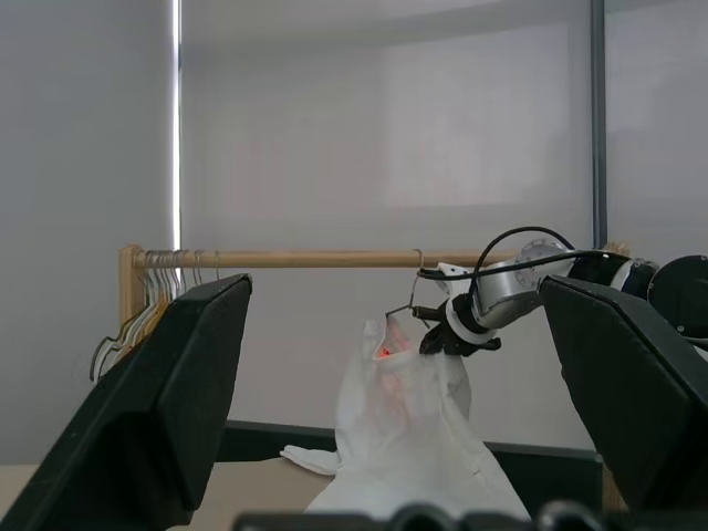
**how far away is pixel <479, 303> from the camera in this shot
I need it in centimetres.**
46.5 centimeters.

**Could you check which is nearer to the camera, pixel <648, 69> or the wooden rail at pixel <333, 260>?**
The wooden rail at pixel <333, 260>.

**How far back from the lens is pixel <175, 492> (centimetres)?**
7.0 centimeters.

